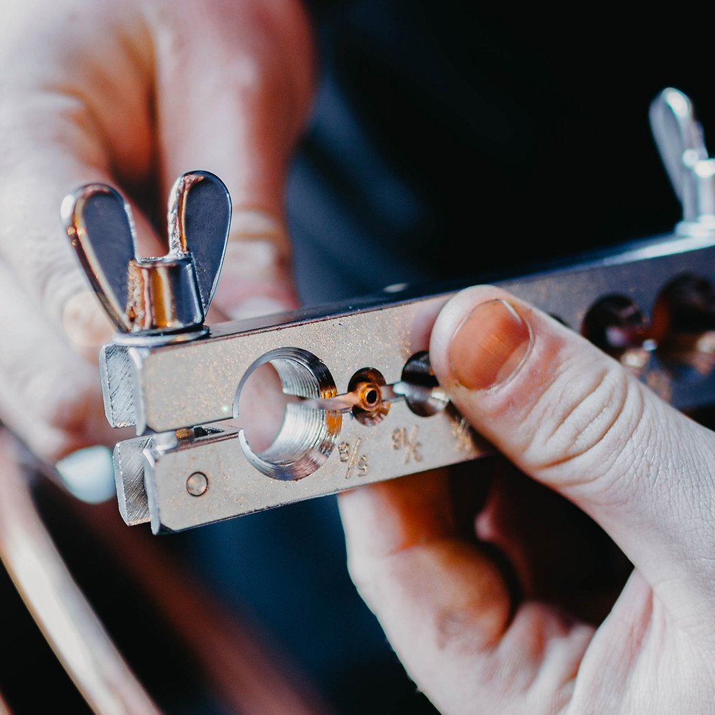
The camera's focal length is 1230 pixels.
What's the distance from my viewpoint to the drilled hole at pixel 368,396? Measure in m. Digits only.
0.190

What's the distance from my viewpoint to the point at 395,509? Measure in m. Digits only.
0.234

What's the depth to the large round hole at pixel 298,416? Measure in m. Digits only.
0.198

Which lies at a shorter distance from the camera: the point at 230,278 or the shiny chrome part at pixel 158,277?
shiny chrome part at pixel 158,277

Could you estimate how far the point at 289,185 is from the camera? Measure in m. Digits only.
0.230

Depth of the point at 626,339 from the viewer? Measure in m. Digits only.
0.231

